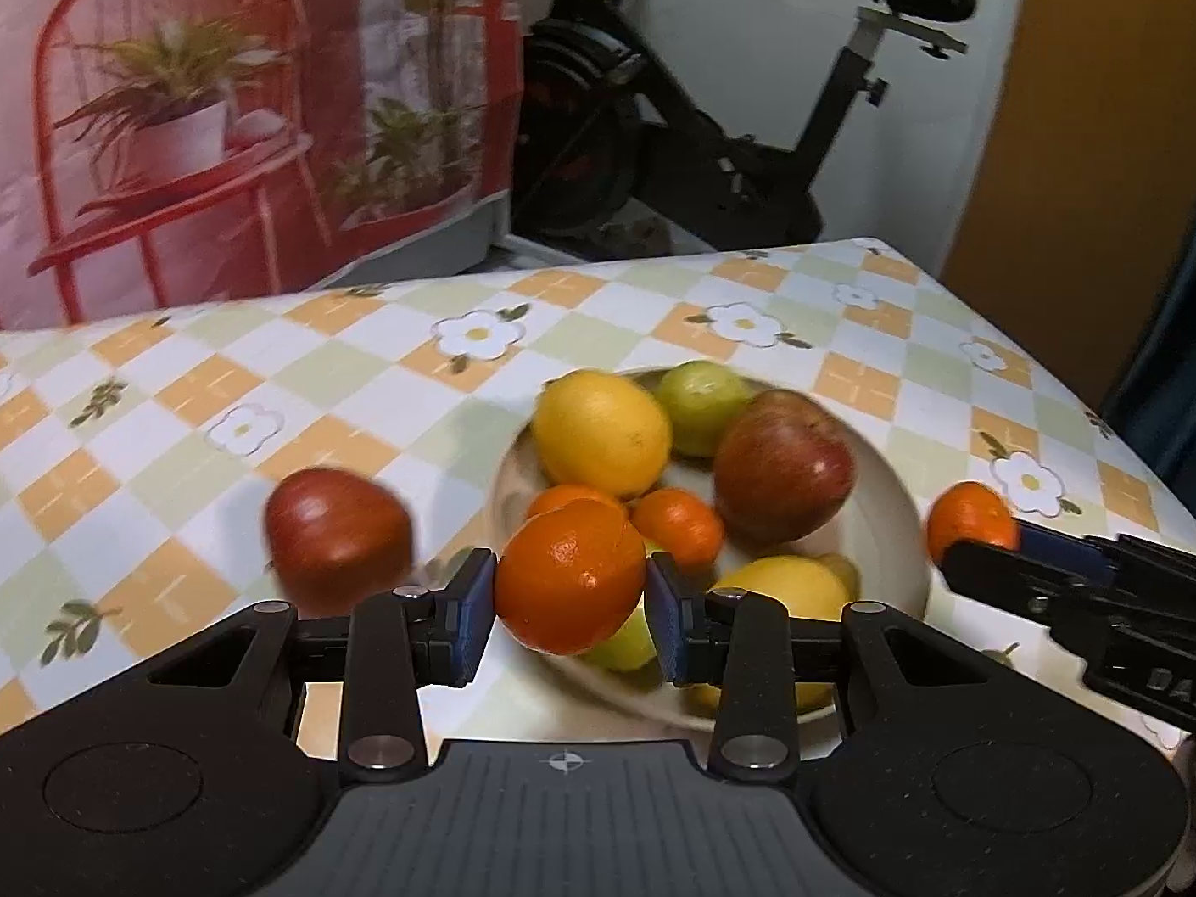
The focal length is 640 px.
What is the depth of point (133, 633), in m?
0.21
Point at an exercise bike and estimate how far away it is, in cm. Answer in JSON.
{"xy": [587, 153], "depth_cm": 126.7}
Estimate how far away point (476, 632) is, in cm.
11.4
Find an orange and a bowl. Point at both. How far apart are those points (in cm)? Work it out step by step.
Orange: at (572, 570), depth ≈ 13.6 cm
Bowl: at (879, 532), depth ≈ 27.1 cm
Offset in the image plane ≈ 14.7 cm
Depth offset = 27.1 − 13.6 = 13.5 cm
Distance = √(offset in the image plane² + depth offset²) = √(14.7² + 13.5²) = 20.0 cm
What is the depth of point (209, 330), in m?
0.39
